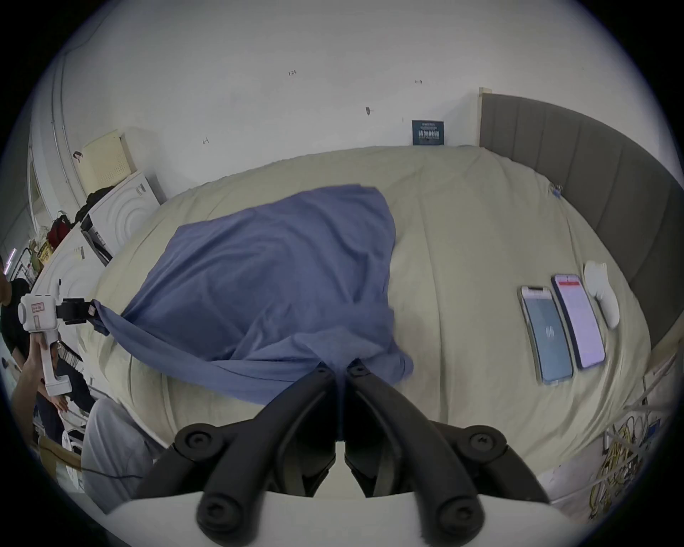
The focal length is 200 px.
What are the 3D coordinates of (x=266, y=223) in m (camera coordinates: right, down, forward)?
(-0.158, -0.105, 0.396)

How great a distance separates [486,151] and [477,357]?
0.90 m

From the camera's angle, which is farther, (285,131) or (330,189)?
(285,131)

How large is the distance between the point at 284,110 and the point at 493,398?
1274mm

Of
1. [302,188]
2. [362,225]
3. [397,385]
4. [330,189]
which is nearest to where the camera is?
[397,385]

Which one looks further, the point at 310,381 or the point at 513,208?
the point at 513,208

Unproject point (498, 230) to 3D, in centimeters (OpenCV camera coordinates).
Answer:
(29.5, -8.2, 30.3)

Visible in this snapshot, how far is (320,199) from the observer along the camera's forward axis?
0.40 meters

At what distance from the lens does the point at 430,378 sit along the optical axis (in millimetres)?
180

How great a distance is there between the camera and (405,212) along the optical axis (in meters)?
0.38

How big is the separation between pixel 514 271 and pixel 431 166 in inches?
17.37

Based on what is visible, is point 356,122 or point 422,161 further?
point 356,122

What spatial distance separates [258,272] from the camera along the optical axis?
309 mm

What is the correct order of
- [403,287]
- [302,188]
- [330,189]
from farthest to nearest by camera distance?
[302,188] > [330,189] > [403,287]

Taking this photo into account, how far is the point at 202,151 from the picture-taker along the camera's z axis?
94.5 centimetres

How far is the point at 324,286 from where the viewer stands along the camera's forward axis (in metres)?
0.27

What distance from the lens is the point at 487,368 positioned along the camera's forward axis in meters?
0.17

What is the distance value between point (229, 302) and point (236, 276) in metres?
0.05

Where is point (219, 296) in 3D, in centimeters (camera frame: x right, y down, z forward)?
(-18.8, 3.4, 27.4)

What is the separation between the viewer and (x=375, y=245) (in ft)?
1.00

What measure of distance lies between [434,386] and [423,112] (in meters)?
1.16

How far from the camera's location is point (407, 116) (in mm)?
799

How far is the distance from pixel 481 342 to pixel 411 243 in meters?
0.19
